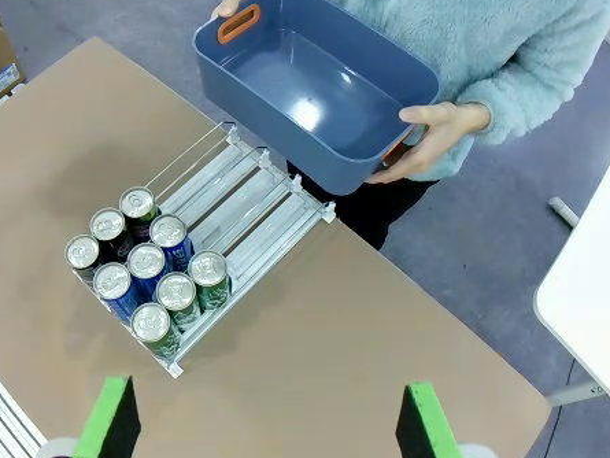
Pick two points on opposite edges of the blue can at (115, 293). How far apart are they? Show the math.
True size ≈ 4.6 cm
Opposite edges: (105, 302), (132, 280)
Size in the image = √((132 - 105)² + (302 - 280)²) = 35 px
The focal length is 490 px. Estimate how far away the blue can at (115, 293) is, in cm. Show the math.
Distance = focal length × true size / size in the image = 490 × 4.6 / 35 = 64.4 cm
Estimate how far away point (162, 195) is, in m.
0.844
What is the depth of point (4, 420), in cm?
81.4
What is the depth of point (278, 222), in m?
0.825
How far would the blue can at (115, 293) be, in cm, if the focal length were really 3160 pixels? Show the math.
Distance = focal length × true size / size in the image = 3160 × 4.6 / 35 = 415.3 cm
